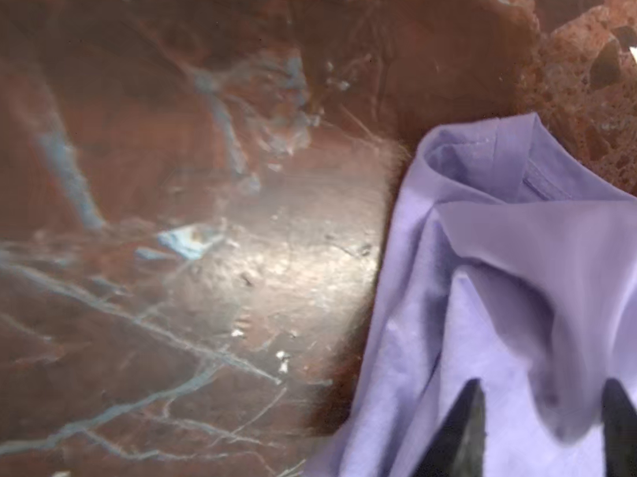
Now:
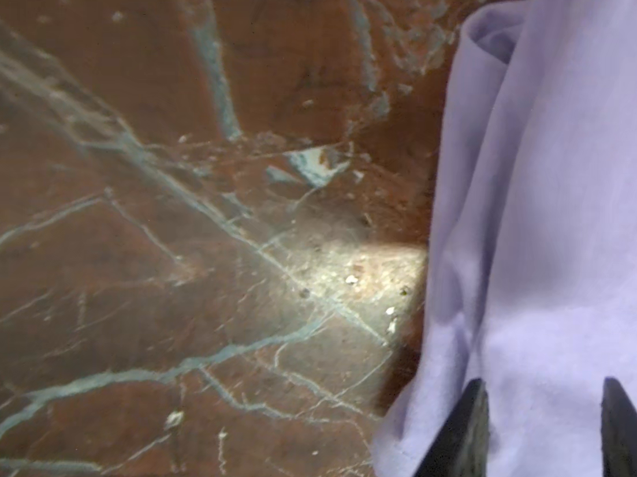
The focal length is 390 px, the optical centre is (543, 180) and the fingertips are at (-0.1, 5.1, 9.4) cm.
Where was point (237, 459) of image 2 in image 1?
out of view
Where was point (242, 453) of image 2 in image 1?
out of view
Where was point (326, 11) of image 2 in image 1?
[184, 110]
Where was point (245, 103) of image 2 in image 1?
[106, 197]
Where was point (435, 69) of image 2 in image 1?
[303, 148]
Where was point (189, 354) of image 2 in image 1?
[69, 420]
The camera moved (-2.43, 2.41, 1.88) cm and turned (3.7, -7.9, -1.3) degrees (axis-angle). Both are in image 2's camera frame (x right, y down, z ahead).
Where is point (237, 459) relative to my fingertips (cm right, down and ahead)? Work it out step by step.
In image 1: out of view, so can't triangulate
Estimated depth ≈ 11.8 cm
Right of the camera ≈ -9.3 cm
Down from the camera ≈ 8.0 cm
Offset = (right, down, depth) - fingertips = (-9.3, 8.0, 11.8) - (-0.1, 5.1, 9.4) = (-9.2, 2.9, 2.4) cm
Between the fingers? no
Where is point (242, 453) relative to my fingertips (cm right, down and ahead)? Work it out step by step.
In image 1: out of view, so can't triangulate
Estimated depth ≈ 11.8 cm
Right of the camera ≈ -9.1 cm
Down from the camera ≈ 7.8 cm
Offset = (right, down, depth) - fingertips = (-9.1, 7.8, 11.8) - (-0.1, 5.1, 9.4) = (-9.0, 2.7, 2.4) cm
Between the fingers? no
